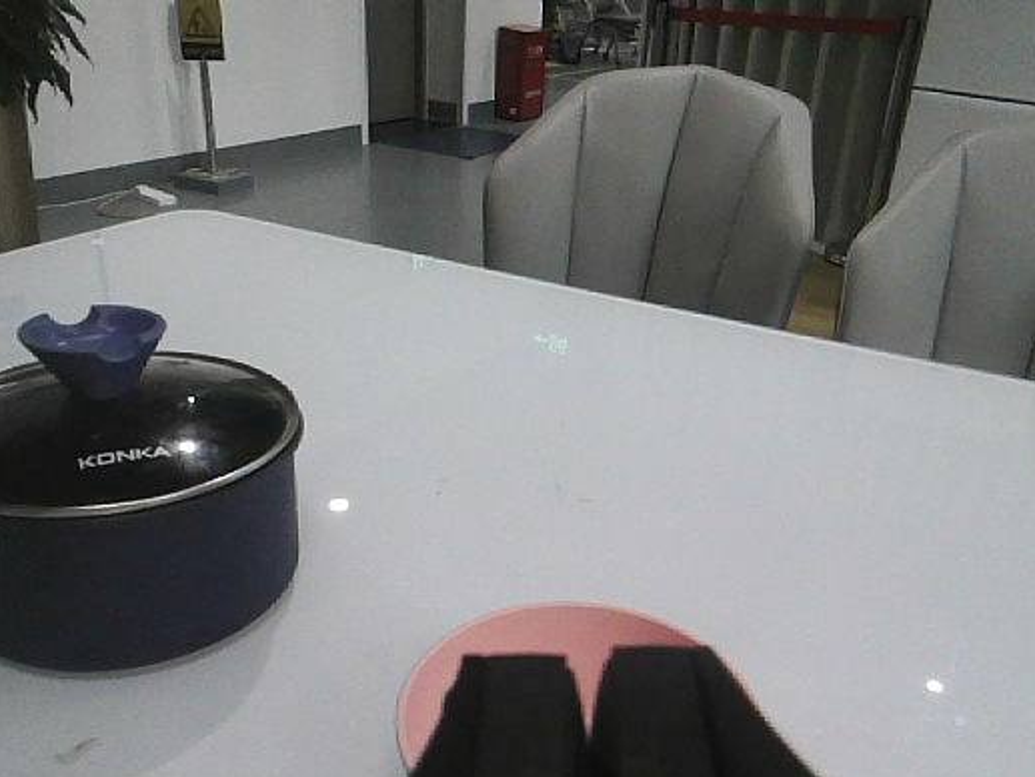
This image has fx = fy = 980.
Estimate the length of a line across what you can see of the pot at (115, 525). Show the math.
Actual span ≈ 16.8 cm
Edge pixels: (116, 305), (116, 667)
Span in pixels = 667 − 305 = 362 px
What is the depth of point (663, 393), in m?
0.786
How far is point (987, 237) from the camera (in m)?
1.243
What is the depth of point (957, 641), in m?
0.521
